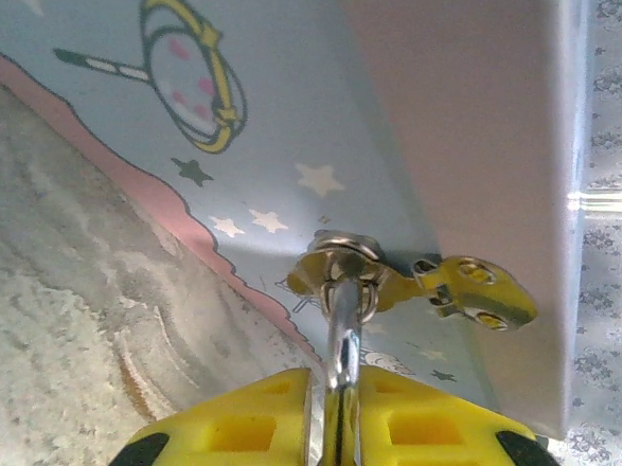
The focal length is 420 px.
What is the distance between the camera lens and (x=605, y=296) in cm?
67.2

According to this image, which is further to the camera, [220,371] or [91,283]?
[220,371]

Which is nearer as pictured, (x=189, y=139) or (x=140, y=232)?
(x=189, y=139)

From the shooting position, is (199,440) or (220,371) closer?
(199,440)

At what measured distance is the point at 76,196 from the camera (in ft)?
0.243

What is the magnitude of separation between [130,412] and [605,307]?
78.2 cm

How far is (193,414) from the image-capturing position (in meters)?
0.069

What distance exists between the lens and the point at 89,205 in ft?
0.249

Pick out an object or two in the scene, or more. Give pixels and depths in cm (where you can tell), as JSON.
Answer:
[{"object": "silver shackle", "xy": [343, 333], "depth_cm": 7.0}, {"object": "brass hasp", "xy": [471, 290]}]

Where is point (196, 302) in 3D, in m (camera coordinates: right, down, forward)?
(-0.027, 0.016, 0.098)

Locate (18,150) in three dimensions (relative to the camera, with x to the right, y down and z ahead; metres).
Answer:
(-0.046, -0.013, 0.066)

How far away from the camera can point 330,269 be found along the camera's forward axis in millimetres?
77

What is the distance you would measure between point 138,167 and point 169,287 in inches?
1.17

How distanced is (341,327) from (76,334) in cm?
4.8

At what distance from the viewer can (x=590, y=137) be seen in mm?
648

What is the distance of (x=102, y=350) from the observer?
79 mm

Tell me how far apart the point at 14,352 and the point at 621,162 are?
835 millimetres

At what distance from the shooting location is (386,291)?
8.0 cm
